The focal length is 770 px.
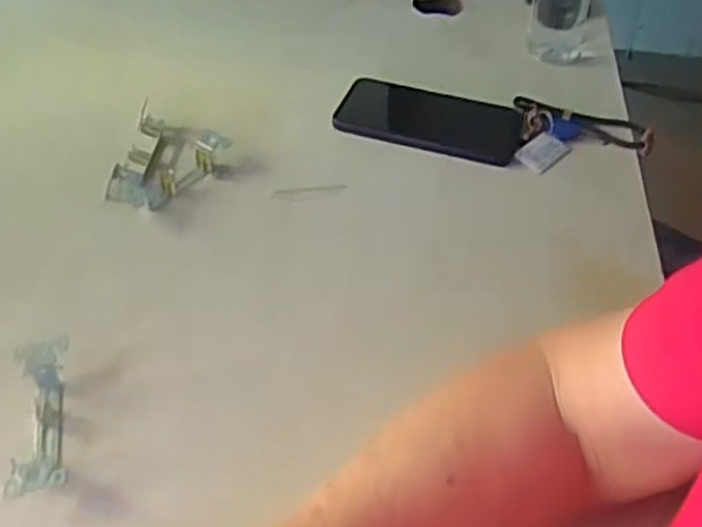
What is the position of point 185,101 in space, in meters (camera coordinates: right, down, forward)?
(-0.170, -0.167, 0.797)

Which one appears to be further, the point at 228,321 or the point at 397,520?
the point at 228,321

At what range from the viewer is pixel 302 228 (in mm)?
635

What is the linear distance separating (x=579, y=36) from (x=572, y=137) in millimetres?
175

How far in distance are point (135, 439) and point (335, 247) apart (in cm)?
22.2

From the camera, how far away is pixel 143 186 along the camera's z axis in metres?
0.629

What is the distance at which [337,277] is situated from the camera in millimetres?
616

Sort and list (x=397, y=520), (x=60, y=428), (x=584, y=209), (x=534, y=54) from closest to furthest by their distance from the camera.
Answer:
(x=397, y=520), (x=60, y=428), (x=584, y=209), (x=534, y=54)

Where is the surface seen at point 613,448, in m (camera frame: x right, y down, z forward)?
(0.133, 0.094, 0.384)

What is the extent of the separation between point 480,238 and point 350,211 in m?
0.112

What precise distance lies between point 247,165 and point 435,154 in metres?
0.165

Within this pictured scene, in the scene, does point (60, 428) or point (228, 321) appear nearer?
point (60, 428)

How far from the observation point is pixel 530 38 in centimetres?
80.0

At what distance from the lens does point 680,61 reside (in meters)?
2.213

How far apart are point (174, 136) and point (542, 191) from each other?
1.086ft

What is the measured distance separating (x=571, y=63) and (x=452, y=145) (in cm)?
21.8

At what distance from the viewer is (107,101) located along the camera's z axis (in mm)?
791

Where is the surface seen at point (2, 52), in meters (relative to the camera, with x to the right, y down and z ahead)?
(-0.347, -0.211, 0.779)

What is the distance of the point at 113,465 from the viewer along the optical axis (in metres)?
0.472

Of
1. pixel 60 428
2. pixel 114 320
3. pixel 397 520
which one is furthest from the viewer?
pixel 114 320

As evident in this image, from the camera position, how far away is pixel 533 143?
0.676 metres

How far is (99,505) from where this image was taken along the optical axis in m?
0.447
